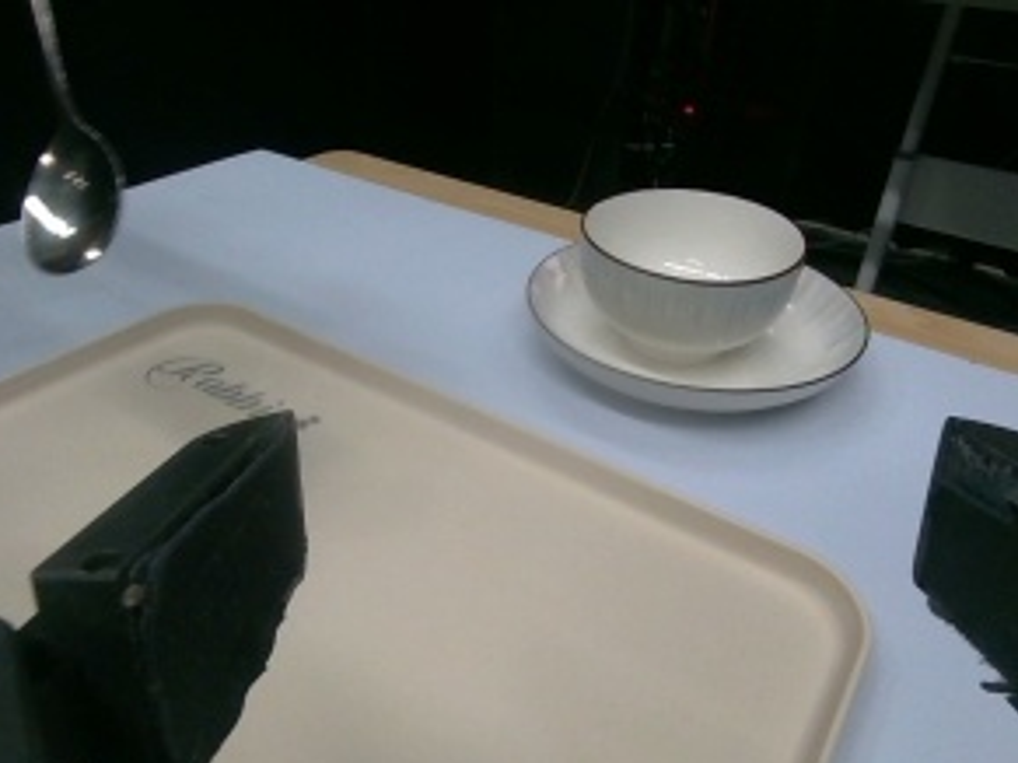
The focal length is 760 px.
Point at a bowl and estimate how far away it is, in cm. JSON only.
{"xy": [690, 253], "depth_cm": 42.7}
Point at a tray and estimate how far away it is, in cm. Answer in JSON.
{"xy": [568, 659], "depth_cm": 25.5}
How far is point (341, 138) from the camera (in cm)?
136.3
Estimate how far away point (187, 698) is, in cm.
6.8
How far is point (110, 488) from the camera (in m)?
0.312
